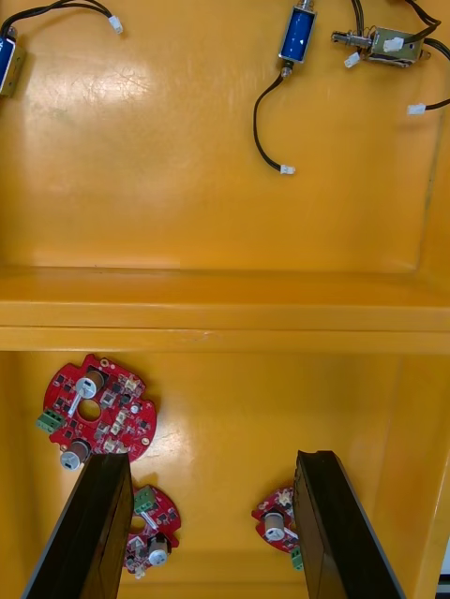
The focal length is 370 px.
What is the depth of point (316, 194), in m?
0.252
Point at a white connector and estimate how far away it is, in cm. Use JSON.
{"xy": [114, 21], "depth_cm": 21.3}
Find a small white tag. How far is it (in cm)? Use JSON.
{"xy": [353, 59], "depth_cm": 22.0}
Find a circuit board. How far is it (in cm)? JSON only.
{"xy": [124, 418], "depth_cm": 28.0}
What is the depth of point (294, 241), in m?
0.261
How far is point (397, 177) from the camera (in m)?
0.250
